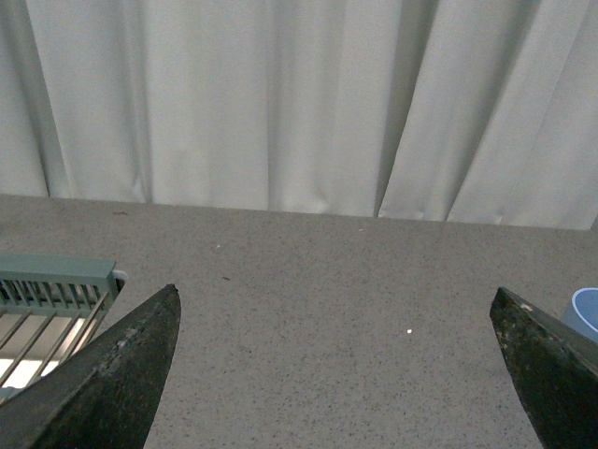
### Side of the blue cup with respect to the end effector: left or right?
right

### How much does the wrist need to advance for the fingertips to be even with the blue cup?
approx. 18.1cm

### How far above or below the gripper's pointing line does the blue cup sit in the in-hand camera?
down: 17.6cm

